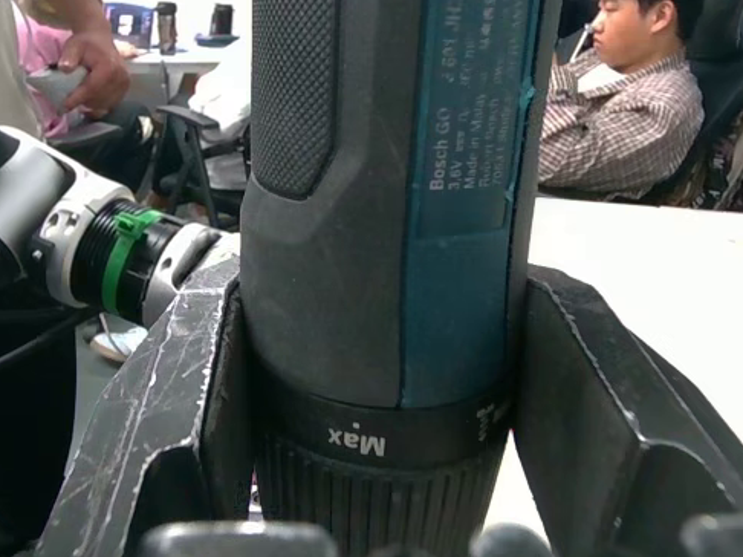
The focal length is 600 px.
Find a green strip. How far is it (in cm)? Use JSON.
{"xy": [129, 225], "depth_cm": 27.9}
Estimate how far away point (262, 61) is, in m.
0.068
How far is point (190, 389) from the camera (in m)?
0.062
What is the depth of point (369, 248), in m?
0.065
